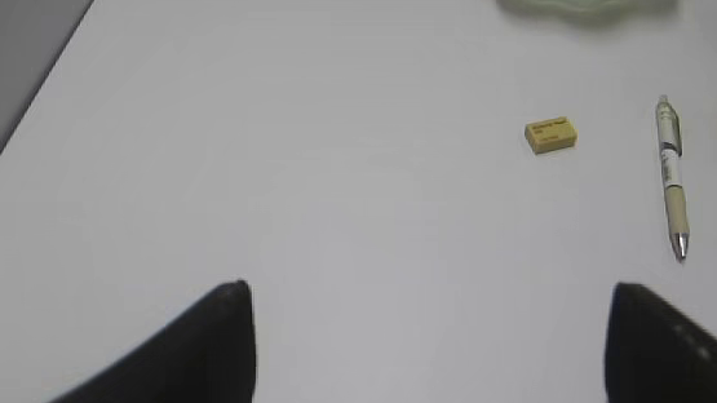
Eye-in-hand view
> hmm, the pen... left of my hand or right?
right
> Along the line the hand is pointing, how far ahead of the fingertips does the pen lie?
~0.329 m
